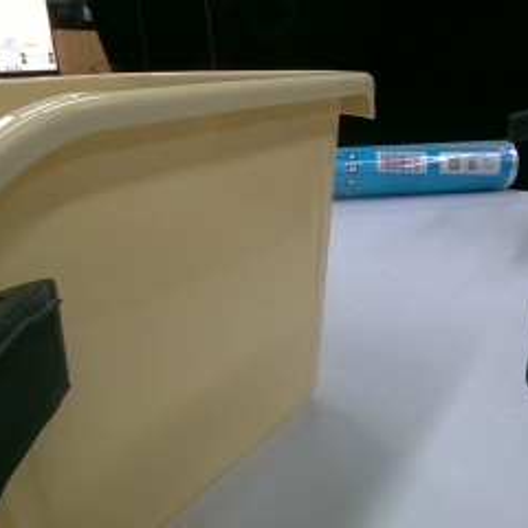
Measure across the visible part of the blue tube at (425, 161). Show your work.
True size ≈ 5.6 cm
Edges: (425, 143), (427, 192)
Apparent size = √((427 - 425)² + (192 - 143)²) = 49 px
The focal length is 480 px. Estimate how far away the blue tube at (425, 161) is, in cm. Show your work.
Distance from the camera = focal length × true size / apparent size = 480 × 5.6 / 49 = 54.9 cm
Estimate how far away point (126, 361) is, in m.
0.140
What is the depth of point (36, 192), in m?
0.105
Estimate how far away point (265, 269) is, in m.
0.181
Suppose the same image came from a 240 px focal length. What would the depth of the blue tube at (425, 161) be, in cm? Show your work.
Distance from the camera = focal length × true size / apparent size = 240 × 5.6 / 49 = 27.4 cm
